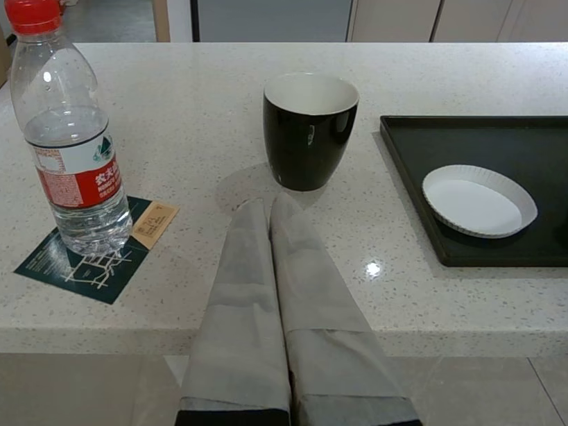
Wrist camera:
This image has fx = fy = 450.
Prompt: To set a sponge in the opposite half of the image from the bottle at [60, 116], should the robot put it in the right or left half?
Response: Right.

Prompt: Horizontally speaking, is the bottle at [60, 116] between the mug at [310, 100] and the left edge of the image?
Response: Yes.

Prompt: In a depth map from this camera where larger values mean farther, would the bottle at [60, 116] have a smaller value than the mug at [310, 100]?
Response: Yes.

Prompt: Imagine walking toward the camera from a point far beyond both objects along its line of sight. Which would you reach first, the mug at [310, 100] or the bottle at [60, 116]?
Response: The mug.

